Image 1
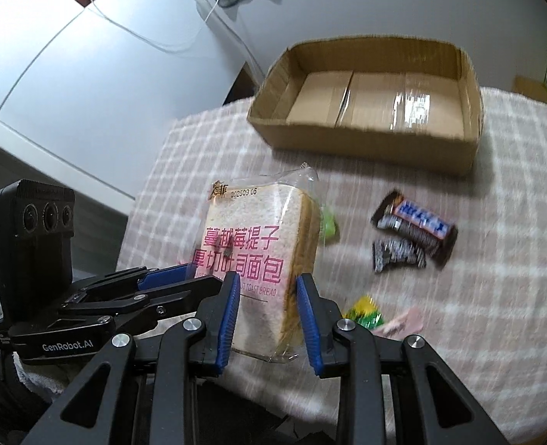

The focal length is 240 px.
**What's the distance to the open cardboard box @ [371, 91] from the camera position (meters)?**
About 0.264 meters from the camera.

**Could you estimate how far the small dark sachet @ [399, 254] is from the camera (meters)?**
The camera is 0.188 meters from the small dark sachet @ [399, 254].

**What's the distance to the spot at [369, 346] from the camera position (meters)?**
Depth: 0.063 meters.

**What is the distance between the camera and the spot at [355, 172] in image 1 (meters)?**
It's about 0.245 meters away.

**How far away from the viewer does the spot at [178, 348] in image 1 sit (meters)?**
Its depth is about 0.064 meters.

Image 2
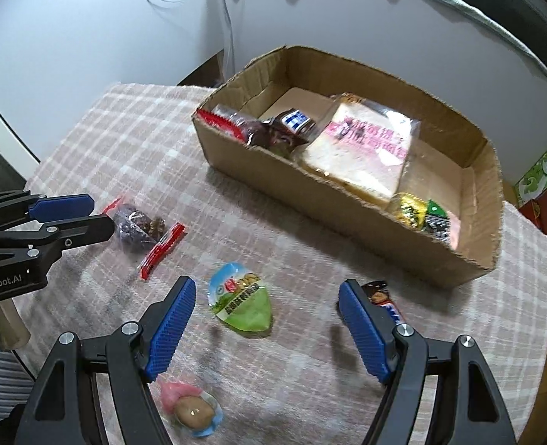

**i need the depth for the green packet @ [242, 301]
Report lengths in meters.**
The camera is 0.148 meters from the green packet @ [242, 301].

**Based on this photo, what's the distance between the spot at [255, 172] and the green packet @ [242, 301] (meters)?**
roughly 0.092 meters

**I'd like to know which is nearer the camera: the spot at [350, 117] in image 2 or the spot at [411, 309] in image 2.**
It looks like the spot at [411, 309] in image 2 is nearer.

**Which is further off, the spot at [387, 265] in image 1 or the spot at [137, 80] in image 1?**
It would be the spot at [137, 80] in image 1.

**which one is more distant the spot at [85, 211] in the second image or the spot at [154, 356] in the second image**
Probably the spot at [85, 211] in the second image.

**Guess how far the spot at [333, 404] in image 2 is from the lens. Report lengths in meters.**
Around 0.128 meters.

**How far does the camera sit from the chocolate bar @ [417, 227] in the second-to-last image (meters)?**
0.178 meters.

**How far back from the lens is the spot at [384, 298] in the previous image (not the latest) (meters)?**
Estimated at 0.187 meters.

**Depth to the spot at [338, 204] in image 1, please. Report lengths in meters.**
Estimated at 0.243 meters.

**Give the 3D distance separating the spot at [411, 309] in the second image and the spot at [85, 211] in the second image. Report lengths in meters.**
Best guess: 0.276 meters.

